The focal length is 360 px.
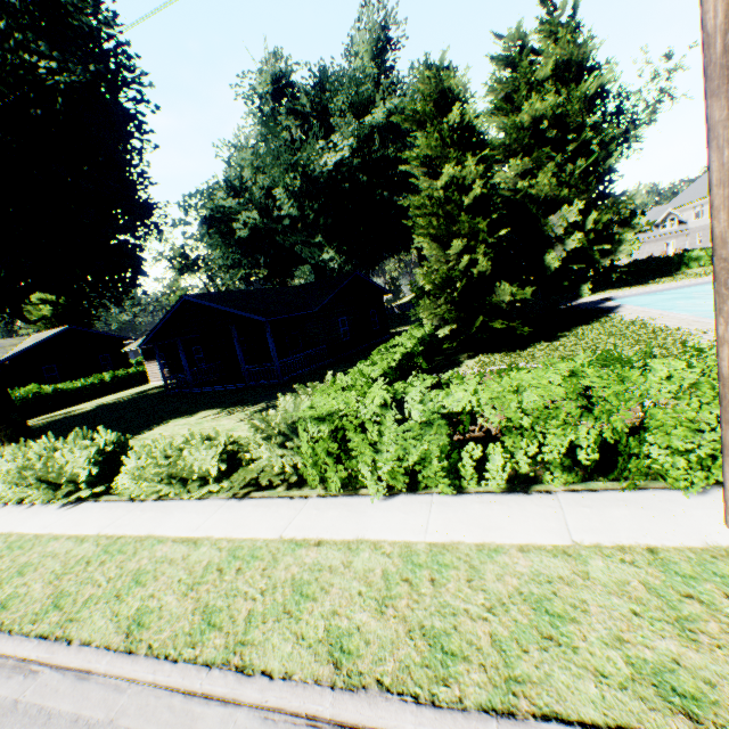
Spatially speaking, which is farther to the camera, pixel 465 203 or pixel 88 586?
pixel 465 203

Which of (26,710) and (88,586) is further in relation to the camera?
(88,586)

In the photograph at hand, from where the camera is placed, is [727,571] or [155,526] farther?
[155,526]

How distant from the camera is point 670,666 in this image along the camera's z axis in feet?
9.23

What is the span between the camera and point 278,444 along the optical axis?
24.5 feet

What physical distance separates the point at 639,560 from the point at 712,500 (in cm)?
159

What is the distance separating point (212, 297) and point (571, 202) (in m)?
30.5

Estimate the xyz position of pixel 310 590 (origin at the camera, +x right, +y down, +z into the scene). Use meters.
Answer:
(-0.65, 2.70, 4.35)

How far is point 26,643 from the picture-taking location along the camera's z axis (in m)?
4.45

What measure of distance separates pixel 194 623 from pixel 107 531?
12.9 ft

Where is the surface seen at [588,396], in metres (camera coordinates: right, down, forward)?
(3.42, 0.50, 5.57)

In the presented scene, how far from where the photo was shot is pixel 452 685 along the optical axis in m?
3.00

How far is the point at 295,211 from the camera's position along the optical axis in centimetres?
3136

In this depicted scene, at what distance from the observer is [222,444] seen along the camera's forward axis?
7.95m

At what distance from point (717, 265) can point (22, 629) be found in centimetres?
906

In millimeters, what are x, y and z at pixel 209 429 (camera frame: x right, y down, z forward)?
(-5629, 2371, 13195)

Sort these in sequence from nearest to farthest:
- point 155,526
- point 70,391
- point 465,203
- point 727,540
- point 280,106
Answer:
point 727,540
point 155,526
point 465,203
point 70,391
point 280,106

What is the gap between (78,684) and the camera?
3875 mm

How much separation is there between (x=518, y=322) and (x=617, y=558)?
45.3 feet

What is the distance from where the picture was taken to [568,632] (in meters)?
3.23

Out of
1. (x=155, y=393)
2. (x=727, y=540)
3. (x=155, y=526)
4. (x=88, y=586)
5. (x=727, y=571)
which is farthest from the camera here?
(x=155, y=393)

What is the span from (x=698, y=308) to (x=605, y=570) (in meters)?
30.9

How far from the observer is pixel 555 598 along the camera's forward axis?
359 cm
